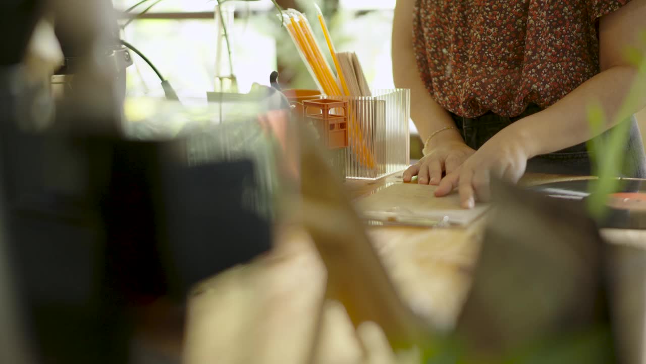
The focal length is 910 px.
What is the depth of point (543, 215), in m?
0.601
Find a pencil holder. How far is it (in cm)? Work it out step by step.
Position in the image: (377, 133)
Opposite edges: (370, 179), (383, 89)
Size in the image = √((383 - 370)² + (179 - 89)²) = 91 px
Physical size ≈ 12.0 cm
Depth = focal length × physical size / size in the image = 910 × 12.0 / 91 = 120.0 cm
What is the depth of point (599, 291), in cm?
60.9
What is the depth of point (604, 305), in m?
0.611
